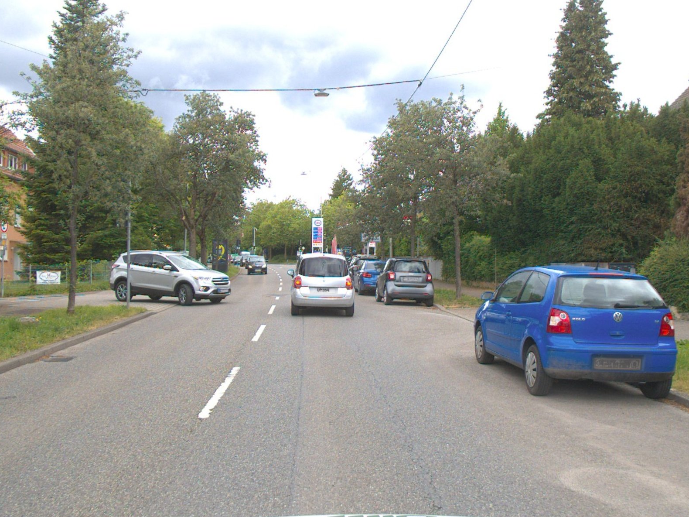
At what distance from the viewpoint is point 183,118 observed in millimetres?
40059

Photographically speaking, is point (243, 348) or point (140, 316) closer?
point (243, 348)

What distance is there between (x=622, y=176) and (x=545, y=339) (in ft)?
52.8

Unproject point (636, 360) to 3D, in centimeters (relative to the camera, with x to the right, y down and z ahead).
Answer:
(296, 99, 716)

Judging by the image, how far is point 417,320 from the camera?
56.7 ft

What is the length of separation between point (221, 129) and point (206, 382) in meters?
33.7

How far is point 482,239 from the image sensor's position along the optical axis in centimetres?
3276

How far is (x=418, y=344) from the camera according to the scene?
12.4m

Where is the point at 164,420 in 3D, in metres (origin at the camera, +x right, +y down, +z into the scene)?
(-1.71, 1.46, 6.69)

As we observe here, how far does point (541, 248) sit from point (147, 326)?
1549 centimetres

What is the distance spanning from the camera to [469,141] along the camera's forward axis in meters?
24.2

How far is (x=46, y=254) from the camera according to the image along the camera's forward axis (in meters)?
36.6

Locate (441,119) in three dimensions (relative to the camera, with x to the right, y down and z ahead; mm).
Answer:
(3362, -4566, 24299)

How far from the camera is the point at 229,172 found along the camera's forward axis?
41.6m

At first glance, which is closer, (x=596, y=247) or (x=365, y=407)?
(x=365, y=407)

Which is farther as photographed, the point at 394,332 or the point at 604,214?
the point at 604,214

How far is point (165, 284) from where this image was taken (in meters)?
23.5

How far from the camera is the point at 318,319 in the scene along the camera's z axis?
1698cm

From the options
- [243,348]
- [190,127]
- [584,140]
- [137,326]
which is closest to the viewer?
[243,348]

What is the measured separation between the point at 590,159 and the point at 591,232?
2.28 meters

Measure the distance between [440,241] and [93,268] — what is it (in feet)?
62.8

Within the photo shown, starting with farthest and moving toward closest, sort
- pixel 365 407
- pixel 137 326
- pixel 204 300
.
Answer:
pixel 204 300, pixel 137 326, pixel 365 407

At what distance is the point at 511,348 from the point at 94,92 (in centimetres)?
1219
